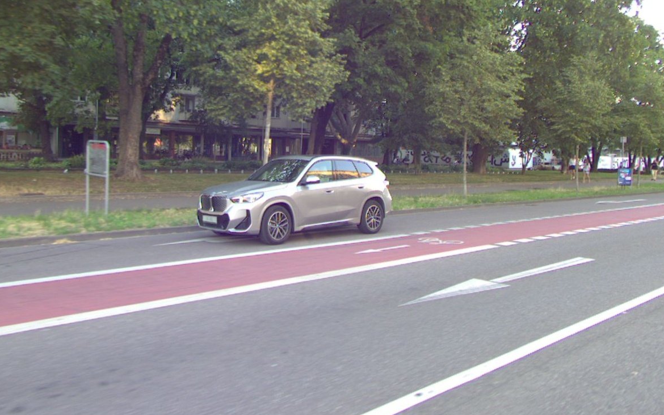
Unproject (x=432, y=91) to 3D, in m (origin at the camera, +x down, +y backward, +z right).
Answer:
(-4.82, -24.50, 4.26)

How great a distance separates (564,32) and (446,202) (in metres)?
18.9

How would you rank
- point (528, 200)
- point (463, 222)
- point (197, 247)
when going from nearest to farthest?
point (197, 247), point (463, 222), point (528, 200)

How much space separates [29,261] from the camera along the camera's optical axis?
307 inches

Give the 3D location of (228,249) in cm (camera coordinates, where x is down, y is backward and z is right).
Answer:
(67, -927, -172)

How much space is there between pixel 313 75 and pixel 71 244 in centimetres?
729

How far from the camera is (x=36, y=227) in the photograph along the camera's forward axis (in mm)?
10284

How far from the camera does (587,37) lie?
29.8m

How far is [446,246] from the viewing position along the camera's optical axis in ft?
33.3

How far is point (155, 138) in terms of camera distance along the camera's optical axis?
67.2 m

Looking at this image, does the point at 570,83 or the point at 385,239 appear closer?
the point at 385,239

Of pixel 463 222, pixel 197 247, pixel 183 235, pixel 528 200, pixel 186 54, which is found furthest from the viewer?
pixel 528 200

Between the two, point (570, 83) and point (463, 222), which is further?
point (570, 83)

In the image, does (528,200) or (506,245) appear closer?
(506,245)

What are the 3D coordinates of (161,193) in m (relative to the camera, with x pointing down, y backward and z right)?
(-0.41, -17.51, -5.43)

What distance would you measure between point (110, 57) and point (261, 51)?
7.77 meters

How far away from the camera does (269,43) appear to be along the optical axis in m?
14.1

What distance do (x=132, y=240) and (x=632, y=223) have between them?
1209cm

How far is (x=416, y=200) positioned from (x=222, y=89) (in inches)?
310

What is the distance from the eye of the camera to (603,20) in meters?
32.8

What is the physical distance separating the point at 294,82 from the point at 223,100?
7.88 feet

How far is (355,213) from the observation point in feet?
38.4

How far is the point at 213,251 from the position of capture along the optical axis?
29.6 feet
